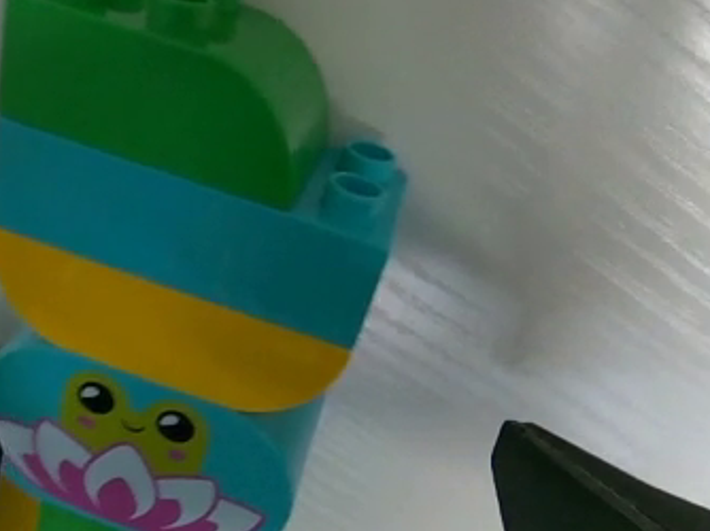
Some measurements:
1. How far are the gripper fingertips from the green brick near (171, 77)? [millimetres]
65 mm
